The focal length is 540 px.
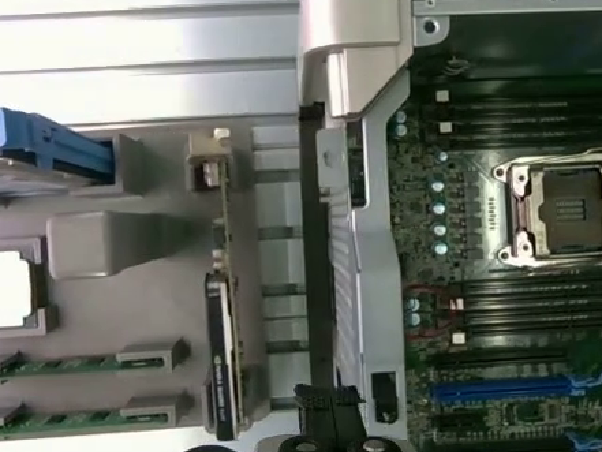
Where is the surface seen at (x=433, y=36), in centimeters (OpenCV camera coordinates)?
(5.3, -7.6, 21.3)

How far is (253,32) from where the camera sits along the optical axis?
377 millimetres

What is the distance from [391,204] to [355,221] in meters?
0.139

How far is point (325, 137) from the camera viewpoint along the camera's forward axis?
22.5 centimetres

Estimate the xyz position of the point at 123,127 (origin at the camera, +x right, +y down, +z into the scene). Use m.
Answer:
(-0.125, -0.069, 0.376)

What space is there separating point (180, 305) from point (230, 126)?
0.128m

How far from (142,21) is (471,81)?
0.764 feet

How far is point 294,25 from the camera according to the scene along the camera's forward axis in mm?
378

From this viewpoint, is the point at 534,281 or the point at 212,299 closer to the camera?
the point at 212,299

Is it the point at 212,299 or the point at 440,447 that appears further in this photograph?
the point at 440,447

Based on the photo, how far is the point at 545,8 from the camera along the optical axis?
212 millimetres

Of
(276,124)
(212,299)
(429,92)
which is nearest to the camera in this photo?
(212,299)

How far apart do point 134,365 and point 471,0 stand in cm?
28.9

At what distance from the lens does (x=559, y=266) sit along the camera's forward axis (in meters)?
0.360

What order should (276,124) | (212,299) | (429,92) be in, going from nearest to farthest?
(212,299) < (429,92) < (276,124)

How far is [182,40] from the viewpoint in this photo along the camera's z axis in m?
0.376

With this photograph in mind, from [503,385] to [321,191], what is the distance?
176 mm

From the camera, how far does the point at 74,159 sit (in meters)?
0.282

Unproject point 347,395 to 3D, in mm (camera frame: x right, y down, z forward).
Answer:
(13, 46, 148)

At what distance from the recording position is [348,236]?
0.763 ft

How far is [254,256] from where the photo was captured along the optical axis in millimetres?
375

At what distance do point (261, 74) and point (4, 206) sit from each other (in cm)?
19.9
